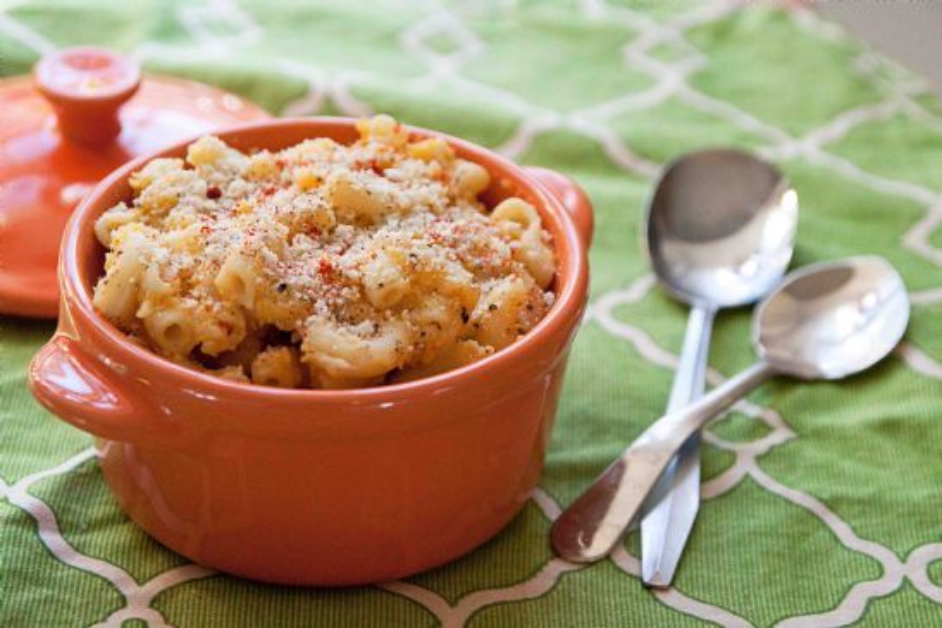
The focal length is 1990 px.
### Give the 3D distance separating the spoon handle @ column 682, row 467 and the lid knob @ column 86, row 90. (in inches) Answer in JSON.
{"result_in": 7.6}

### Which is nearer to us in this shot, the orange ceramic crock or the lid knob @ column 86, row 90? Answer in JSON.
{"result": "orange ceramic crock"}

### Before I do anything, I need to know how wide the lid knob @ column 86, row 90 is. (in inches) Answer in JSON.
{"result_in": 1.1}

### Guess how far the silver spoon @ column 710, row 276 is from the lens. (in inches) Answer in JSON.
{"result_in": 22.5}

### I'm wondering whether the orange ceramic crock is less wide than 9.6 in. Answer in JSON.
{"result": true}

